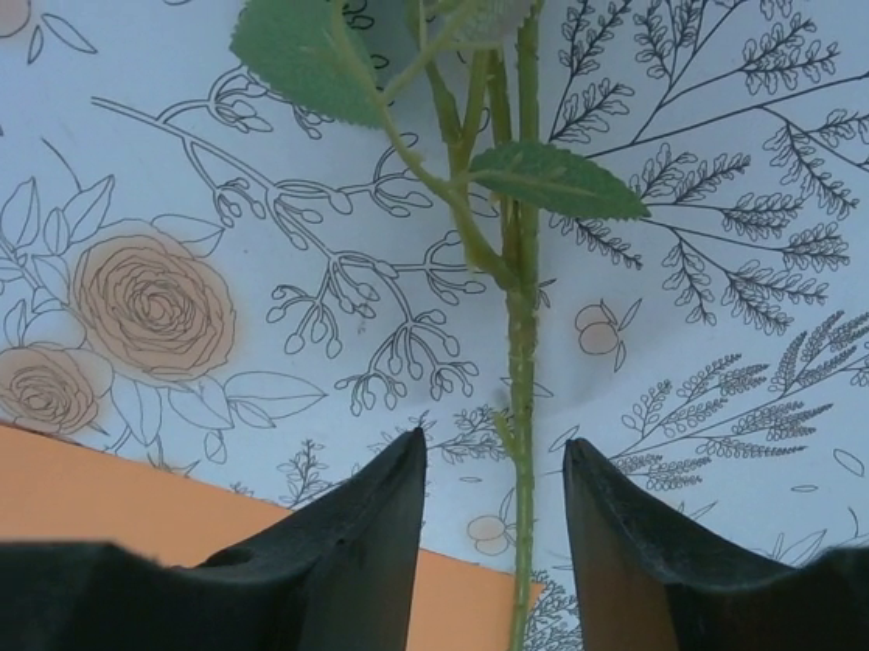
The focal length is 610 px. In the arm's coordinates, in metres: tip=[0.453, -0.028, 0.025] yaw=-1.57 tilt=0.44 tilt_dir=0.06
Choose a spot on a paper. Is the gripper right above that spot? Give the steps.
Paper: at (64, 490)
Spot straight below the gripper: (495, 423)
Error right in the picture ≈ -0.121 m
Error up in the picture ≈ -0.023 m
Picture right, in the arm's axes = (cos(yaw), sin(yaw)) = (cos(-1.57), sin(-1.57)) = (0.001, -1.000)
Picture up, in the arm's axes = (-sin(yaw), cos(yaw)) = (1.000, 0.001)
Move = error right × picture right + error up × picture up = -0.121 × (0.001, -1.000) + (-0.023) × (1.000, 0.001) = (-0.023, 0.121) m
Target = tip + move = (0.453, -0.028) + (-0.023, 0.121) = (0.430, 0.093) m
Length of the move = √((-0.023)² + 0.121²) = 0.123 m
Lined up (within 0.02 m)? 0.123 ≥ 0.02, so no
